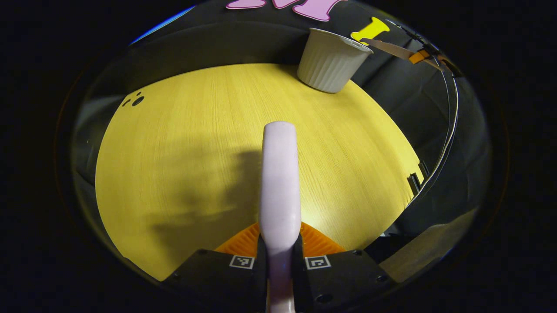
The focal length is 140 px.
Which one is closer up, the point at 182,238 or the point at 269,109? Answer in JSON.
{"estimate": "point at 182,238"}
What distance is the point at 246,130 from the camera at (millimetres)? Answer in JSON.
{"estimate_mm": 267}
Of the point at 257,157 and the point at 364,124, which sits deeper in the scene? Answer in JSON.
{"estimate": "point at 364,124"}
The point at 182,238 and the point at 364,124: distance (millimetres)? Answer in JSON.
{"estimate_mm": 554}
